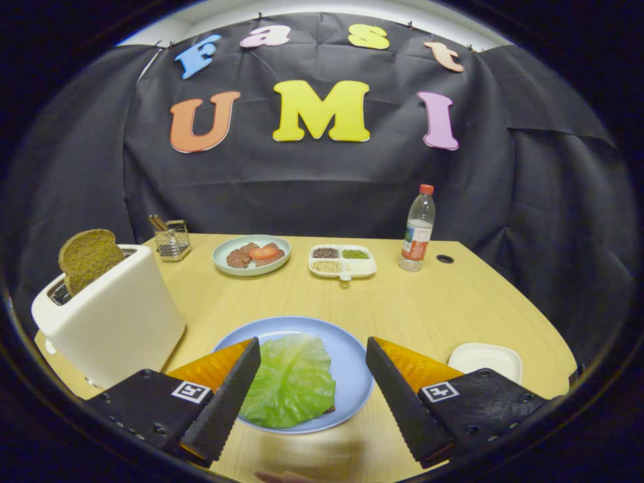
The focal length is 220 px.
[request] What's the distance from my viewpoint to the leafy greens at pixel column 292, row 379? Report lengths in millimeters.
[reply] 193 millimeters
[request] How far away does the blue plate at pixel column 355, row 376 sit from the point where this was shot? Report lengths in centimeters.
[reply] 20.9 centimeters
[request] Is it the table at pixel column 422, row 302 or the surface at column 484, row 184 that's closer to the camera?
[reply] The table at pixel column 422, row 302
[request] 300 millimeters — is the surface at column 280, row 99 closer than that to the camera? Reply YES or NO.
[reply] NO
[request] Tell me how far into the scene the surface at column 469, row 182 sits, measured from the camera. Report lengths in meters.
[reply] 0.741 meters
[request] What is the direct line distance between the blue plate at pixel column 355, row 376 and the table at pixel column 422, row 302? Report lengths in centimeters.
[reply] 23.9 centimeters
